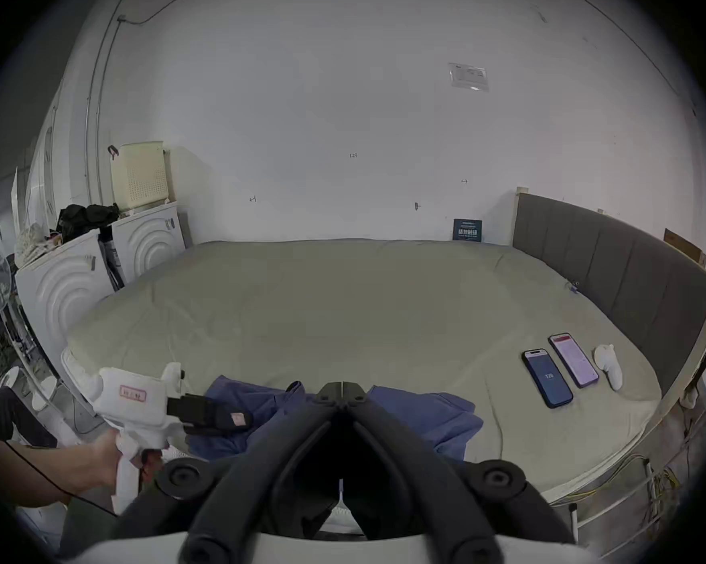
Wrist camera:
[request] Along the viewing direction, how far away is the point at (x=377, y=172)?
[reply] Looking through the camera, the point at (x=377, y=172) is about 113.3cm away.
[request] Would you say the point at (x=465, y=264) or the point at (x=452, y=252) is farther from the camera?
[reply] Between the point at (x=465, y=264) and the point at (x=452, y=252), the object deeper in the scene is the point at (x=452, y=252).
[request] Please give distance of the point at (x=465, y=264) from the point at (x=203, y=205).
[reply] The distance separating the point at (x=465, y=264) and the point at (x=203, y=205) is roughly 164.4cm.
